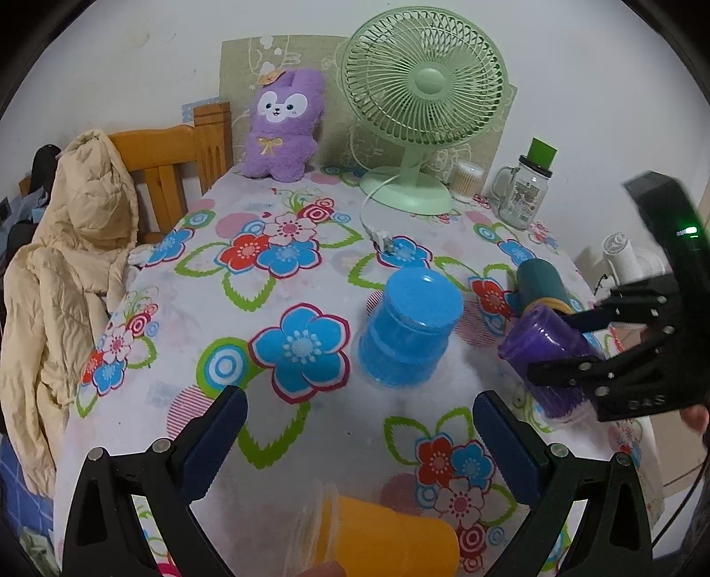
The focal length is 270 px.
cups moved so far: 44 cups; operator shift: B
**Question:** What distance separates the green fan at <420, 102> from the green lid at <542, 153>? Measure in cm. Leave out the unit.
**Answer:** 27.7

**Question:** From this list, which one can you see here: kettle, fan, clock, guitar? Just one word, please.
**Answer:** Fan

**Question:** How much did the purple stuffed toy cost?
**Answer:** Can't tell from a photo.

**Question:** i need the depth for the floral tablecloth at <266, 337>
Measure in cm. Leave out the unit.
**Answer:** 22.4

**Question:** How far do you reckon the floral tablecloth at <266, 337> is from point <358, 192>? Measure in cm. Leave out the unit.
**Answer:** 31.4

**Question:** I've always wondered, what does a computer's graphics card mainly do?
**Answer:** It renders images for display.

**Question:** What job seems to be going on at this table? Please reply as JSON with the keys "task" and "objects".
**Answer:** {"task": "picking up and moving cups", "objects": "plastic cups"}

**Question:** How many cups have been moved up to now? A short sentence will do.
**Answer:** So far, 44 cups have been moved.

